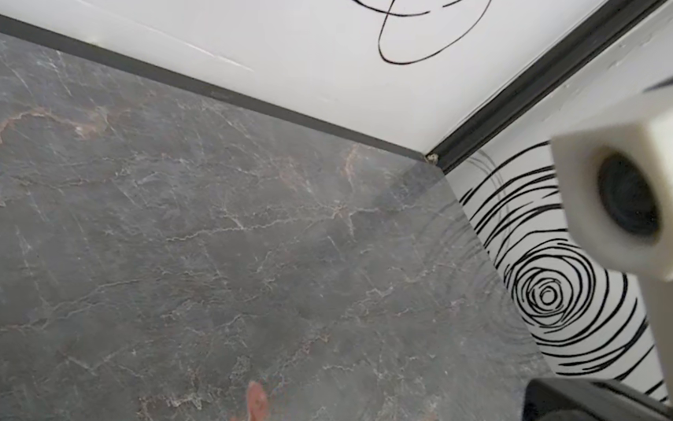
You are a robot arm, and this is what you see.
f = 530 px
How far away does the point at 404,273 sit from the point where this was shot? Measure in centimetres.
Roughly 50.3 cm
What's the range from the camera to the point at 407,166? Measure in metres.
Roughly 0.653 m
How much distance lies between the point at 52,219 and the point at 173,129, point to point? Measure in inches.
Roughly 5.3 in
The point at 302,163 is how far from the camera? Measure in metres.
Roughly 0.479 m
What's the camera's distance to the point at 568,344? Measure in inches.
Roughly 27.1 in
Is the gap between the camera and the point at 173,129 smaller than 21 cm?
Nope
